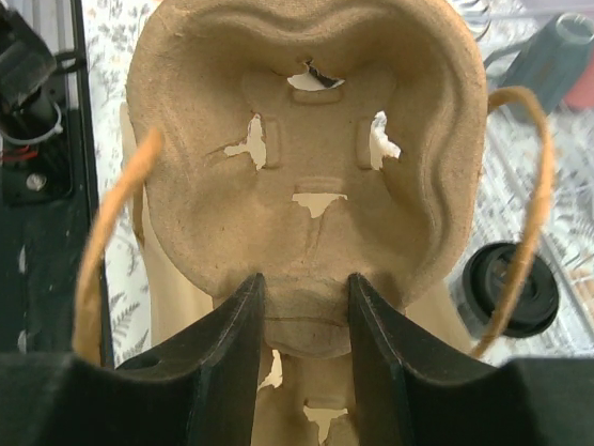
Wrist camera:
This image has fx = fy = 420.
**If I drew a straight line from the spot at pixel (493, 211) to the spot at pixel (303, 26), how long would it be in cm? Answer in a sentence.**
The segment joining the spot at pixel (493, 211) and the spot at pixel (303, 26) has a length of 47 cm.

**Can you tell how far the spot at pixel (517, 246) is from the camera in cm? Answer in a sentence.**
The distance between the lens and the spot at pixel (517, 246) is 37 cm.

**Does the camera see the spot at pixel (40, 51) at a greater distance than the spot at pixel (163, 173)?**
yes

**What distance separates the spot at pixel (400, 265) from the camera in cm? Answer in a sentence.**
The z-distance from the camera to the spot at pixel (400, 265) is 14 cm.

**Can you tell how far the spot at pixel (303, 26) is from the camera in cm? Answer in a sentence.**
The estimated depth of the spot at pixel (303, 26) from the camera is 12 cm.

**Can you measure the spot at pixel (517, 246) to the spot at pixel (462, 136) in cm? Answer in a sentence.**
The distance separating the spot at pixel (517, 246) and the spot at pixel (462, 136) is roughly 29 cm.

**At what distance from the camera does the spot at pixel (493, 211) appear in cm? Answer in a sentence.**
The range from the camera to the spot at pixel (493, 211) is 52 cm.

